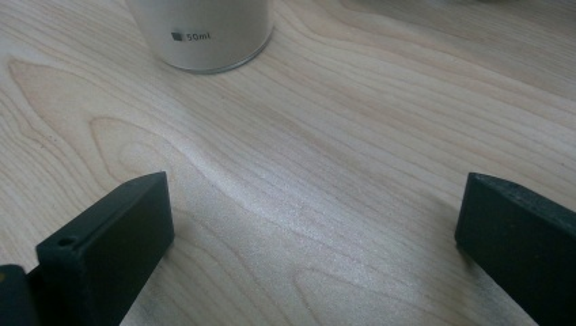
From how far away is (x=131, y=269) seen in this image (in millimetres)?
66

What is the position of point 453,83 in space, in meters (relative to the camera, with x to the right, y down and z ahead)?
(0.074, -0.035, 0.130)

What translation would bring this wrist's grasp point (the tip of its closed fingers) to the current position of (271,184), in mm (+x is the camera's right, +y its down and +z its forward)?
(-15, 1, -3)

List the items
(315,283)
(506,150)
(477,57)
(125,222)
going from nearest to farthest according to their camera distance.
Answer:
(125,222)
(315,283)
(506,150)
(477,57)

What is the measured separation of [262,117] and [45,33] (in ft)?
0.402

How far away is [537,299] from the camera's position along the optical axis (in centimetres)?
6.3

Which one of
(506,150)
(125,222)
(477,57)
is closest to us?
(125,222)

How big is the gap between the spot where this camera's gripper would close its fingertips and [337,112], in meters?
0.033

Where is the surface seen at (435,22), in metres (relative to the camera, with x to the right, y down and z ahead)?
(0.075, -0.071, 0.148)

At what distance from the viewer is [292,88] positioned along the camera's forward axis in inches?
5.11

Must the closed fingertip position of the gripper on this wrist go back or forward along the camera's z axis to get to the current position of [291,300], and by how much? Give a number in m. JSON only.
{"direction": "back", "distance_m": 0.021}

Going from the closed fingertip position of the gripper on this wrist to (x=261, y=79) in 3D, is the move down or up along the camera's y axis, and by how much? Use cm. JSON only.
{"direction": "up", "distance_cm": 4.4}

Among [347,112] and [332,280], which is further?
[347,112]

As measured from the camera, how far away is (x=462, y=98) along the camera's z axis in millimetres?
126

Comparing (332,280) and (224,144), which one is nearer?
(332,280)

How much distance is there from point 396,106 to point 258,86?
0.060 m

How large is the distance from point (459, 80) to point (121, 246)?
0.142m

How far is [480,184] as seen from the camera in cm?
7.6

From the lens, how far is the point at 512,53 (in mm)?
138

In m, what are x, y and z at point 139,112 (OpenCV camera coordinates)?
(-0.063, -0.022, 0.125)

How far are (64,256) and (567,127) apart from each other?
0.557 feet

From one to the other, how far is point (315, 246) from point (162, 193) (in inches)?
2.02

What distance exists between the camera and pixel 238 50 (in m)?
0.128

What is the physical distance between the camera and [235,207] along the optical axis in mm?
105

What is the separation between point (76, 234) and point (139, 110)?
0.081 metres

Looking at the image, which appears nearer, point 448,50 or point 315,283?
point 315,283

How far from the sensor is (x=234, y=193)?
10.8 centimetres
